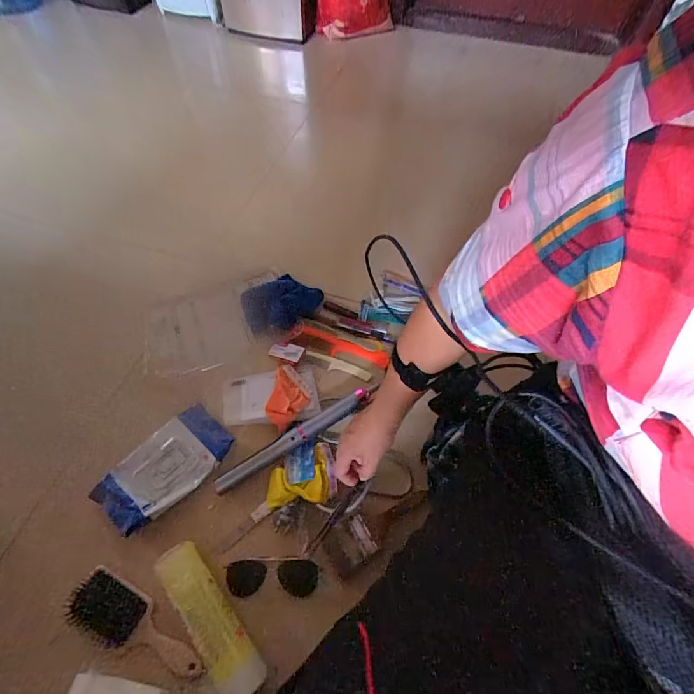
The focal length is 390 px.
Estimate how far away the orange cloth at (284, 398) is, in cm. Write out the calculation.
Edge pixels: (301, 380), (265, 415)
Physical size ≈ 9.5 cm
Size in pixels = √((301 - 265)² + (415 - 380)²) = 50 px
Distance = focal length · physical size / size in pixels = 390 · 9.5 / 50 = 74.1 cm
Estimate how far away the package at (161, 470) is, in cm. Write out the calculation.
Edge pixels: (108, 518), (220, 422)
Physical size ≈ 24.7 cm
Size in pixels = √((220 - 108)² + (518 - 422)²) = 148 px
Distance = focal length · physical size / size in pixels = 390 · 24.7 / 148 = 65.1 cm
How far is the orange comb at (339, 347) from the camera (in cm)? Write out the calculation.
Edge pixels: (300, 332), (388, 363)
Physical size ≈ 19.2 cm
Size in pixels = √((388 - 300)² + (363 - 332)²) = 93 px
Distance = focal length · physical size / size in pixels = 390 · 19.2 / 93 = 80.5 cm
